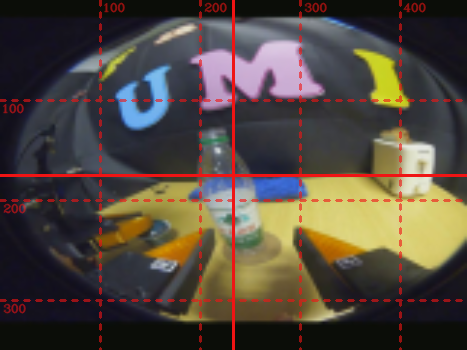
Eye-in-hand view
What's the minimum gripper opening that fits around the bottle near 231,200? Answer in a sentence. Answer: My estimate is 6.6 cm.
